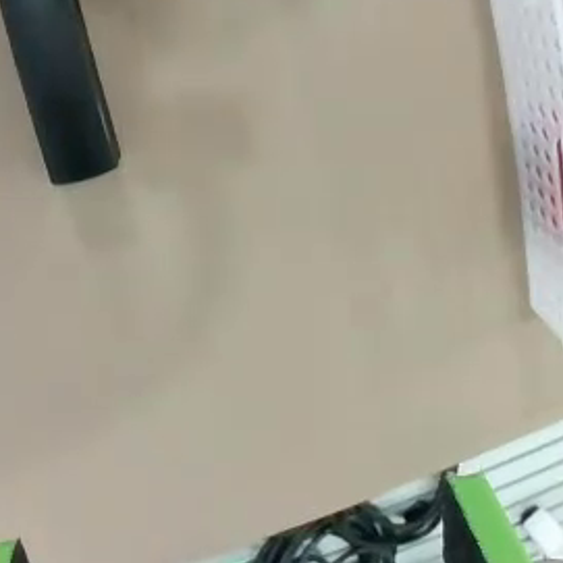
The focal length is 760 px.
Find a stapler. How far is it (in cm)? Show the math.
Position in the image: (50, 42)
Edges: (13, 54), (88, 34)
Size in the image = √((88 - 13)² + (54 - 34)²) = 78 px
Actual size ≈ 2.9 cm
Depth = focal length × actual size / size in the image = 760 × 2.9 / 78 = 28.3 cm
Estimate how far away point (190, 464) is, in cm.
42.4
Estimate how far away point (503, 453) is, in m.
0.66
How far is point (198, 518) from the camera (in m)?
0.44
